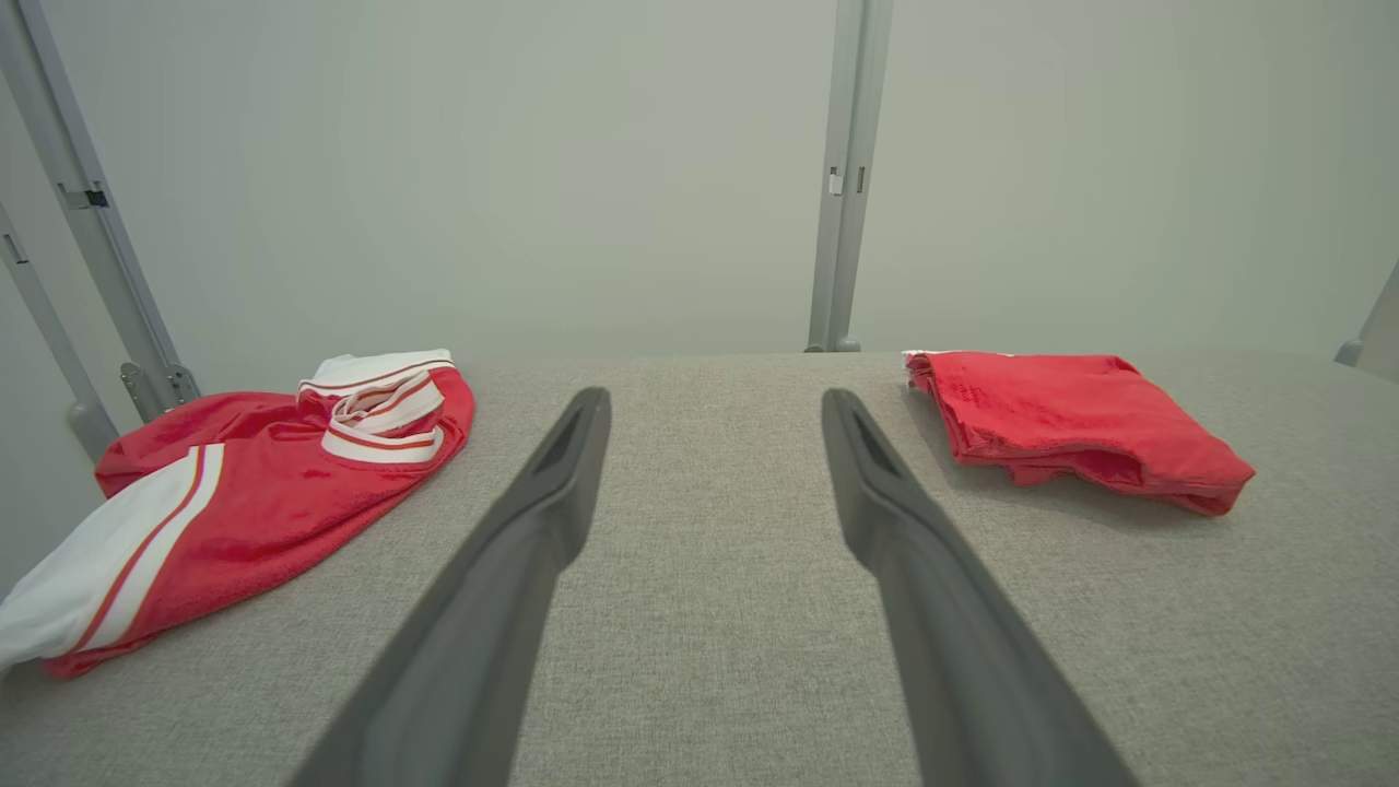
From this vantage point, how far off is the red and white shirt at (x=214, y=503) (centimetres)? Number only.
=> 27.5
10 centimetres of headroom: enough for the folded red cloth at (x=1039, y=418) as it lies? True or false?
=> true
